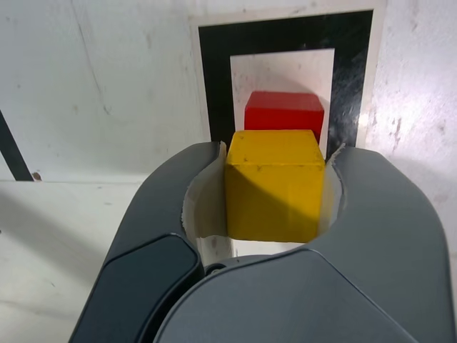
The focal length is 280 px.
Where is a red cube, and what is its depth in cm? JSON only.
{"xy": [270, 110], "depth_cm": 14.5}
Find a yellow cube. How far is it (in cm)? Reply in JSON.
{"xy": [275, 167], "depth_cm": 10.7}
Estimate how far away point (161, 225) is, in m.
0.077
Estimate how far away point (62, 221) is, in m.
0.269
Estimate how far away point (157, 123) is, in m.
0.203
